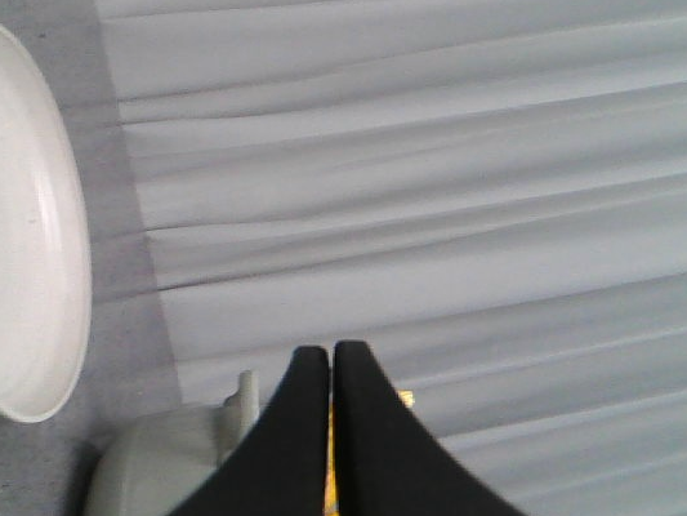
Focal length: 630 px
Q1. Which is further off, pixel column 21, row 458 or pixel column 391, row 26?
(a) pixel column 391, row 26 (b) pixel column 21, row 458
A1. (a) pixel column 391, row 26

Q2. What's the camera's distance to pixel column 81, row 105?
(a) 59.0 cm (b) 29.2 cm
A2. (a) 59.0 cm

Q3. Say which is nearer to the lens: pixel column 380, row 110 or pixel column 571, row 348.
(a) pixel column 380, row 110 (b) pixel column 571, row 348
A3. (a) pixel column 380, row 110

